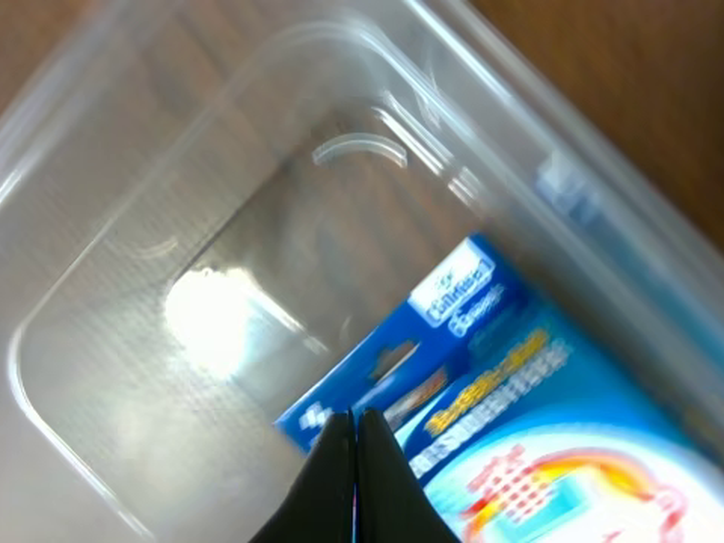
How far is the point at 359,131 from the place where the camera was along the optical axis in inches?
6.41

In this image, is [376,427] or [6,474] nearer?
[376,427]

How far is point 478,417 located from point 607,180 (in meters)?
0.085

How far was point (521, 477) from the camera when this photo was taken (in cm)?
14.5

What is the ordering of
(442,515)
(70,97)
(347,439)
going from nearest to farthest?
(347,439) < (442,515) < (70,97)

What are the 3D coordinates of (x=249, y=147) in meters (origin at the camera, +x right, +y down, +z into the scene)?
(-0.039, -0.043, 0.168)

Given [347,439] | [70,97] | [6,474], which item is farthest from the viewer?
[6,474]

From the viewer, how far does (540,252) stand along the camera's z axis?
0.163 metres

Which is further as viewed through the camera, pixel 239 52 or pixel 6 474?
pixel 6 474

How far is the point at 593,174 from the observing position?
157 millimetres

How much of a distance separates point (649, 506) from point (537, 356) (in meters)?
0.053

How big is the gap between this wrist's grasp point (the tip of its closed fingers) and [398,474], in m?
0.028

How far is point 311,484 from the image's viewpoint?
0.214 ft

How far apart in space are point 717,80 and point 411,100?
9.2cm

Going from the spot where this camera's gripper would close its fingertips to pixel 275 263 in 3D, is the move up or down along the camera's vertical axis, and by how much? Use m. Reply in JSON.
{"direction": "up", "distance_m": 0.037}

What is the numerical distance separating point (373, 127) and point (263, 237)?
0.176 ft

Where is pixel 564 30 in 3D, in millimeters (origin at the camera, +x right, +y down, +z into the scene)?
(62, -74, 150)

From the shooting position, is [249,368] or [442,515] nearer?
[442,515]

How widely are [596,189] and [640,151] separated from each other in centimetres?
1.7

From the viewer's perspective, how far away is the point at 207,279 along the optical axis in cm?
17.8

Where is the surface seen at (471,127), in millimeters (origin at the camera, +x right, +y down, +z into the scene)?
(35, -47, 158)

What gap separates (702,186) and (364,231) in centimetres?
10.8

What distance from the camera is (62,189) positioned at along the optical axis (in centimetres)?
17.9

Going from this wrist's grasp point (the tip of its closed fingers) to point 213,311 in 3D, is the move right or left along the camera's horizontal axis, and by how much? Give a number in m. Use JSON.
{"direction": "left", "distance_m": 0.053}

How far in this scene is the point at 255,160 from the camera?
0.168 m

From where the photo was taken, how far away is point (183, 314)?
181mm

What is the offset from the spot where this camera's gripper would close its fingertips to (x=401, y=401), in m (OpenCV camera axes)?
(0.014, 0.006, 0.058)
